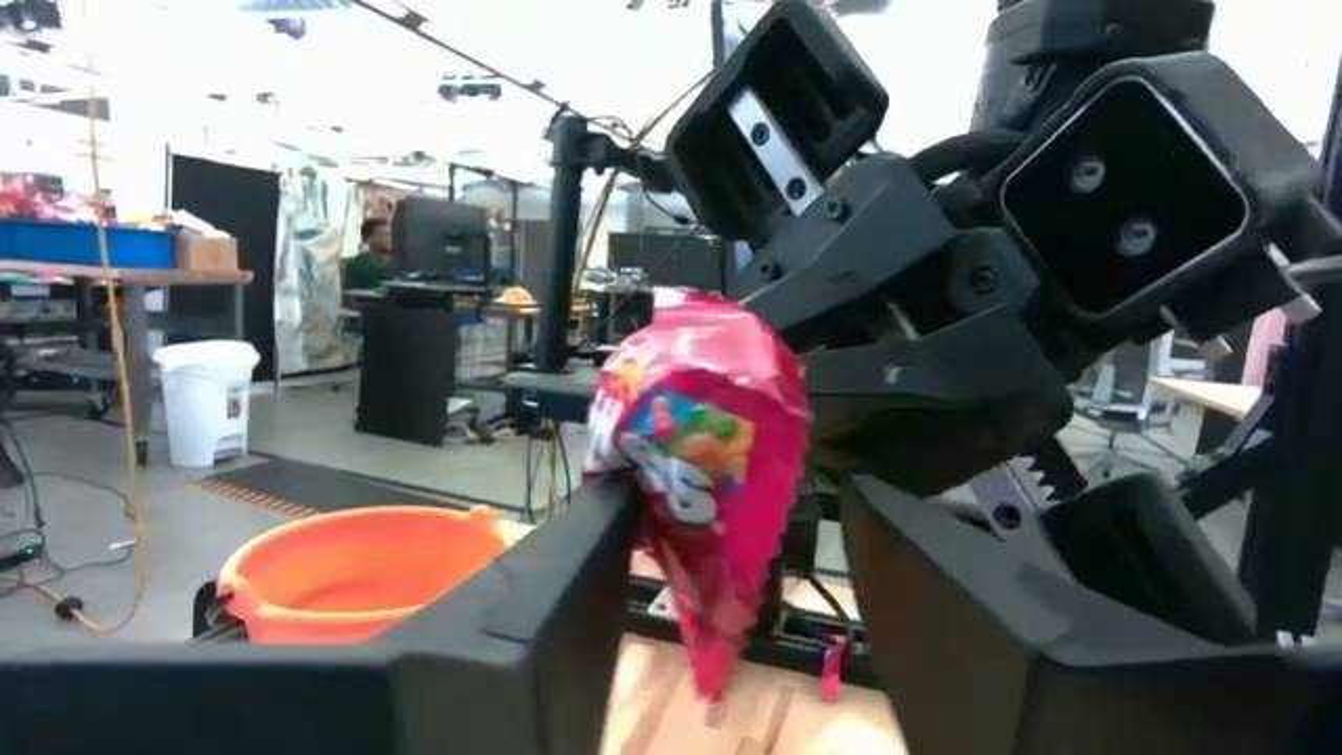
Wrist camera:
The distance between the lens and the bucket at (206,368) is 3.45 metres.
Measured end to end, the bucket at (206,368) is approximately 0.60 metres.
